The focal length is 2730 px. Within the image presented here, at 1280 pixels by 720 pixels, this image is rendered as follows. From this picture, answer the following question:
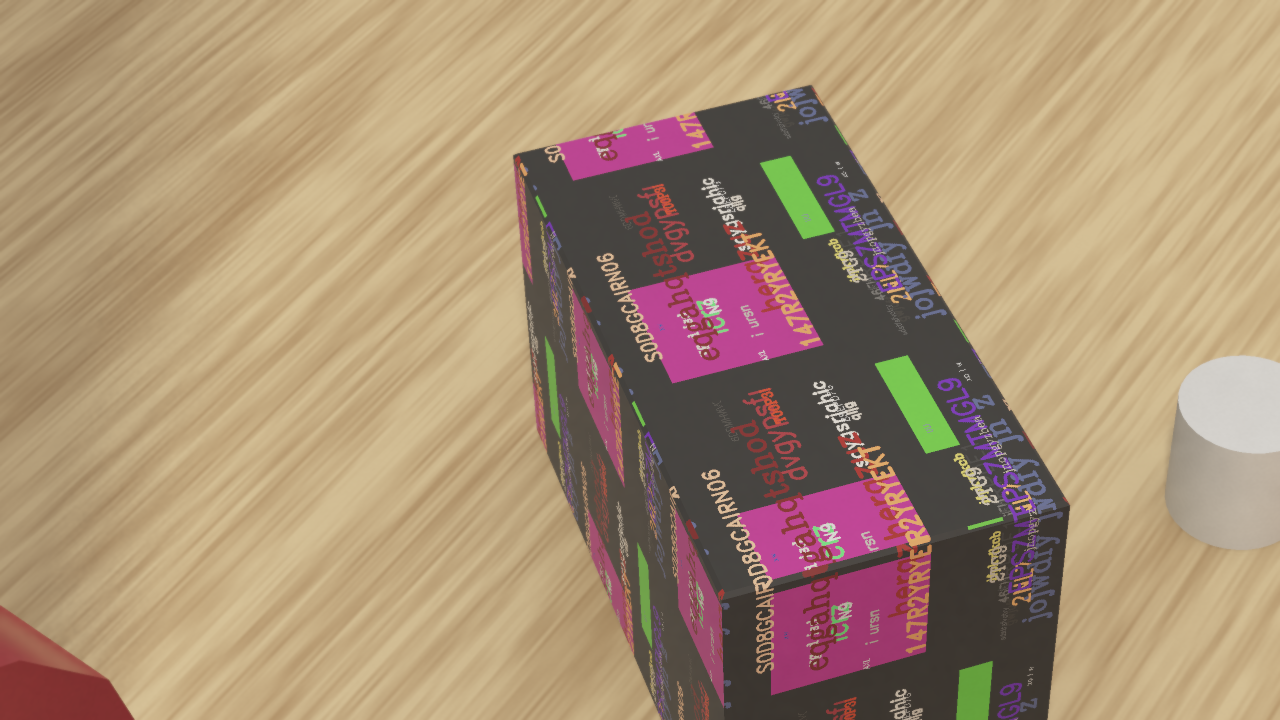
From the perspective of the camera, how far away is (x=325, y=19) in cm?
69.6

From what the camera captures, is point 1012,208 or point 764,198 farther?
point 1012,208

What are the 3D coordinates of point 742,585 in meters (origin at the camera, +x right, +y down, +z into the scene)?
(0.017, 0.037, 0.449)

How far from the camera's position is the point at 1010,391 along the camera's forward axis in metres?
0.590

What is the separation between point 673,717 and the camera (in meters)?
0.514

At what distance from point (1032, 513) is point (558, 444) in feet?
0.438

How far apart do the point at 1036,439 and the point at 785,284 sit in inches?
3.97

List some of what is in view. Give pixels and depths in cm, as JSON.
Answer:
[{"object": "cap", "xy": [1227, 454], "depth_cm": 53.7}]

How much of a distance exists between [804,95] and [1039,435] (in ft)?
0.308

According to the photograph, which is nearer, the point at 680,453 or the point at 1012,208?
the point at 680,453

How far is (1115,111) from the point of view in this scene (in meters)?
0.658

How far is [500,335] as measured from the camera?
609 millimetres

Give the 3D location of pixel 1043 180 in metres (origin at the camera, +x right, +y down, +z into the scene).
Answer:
(0.094, -0.042, 0.640)

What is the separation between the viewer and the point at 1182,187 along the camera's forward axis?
0.637 metres

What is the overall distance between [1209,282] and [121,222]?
251 mm

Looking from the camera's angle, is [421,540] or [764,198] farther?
[421,540]

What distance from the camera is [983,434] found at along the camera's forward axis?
0.472 metres

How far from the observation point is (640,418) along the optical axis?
0.478 metres
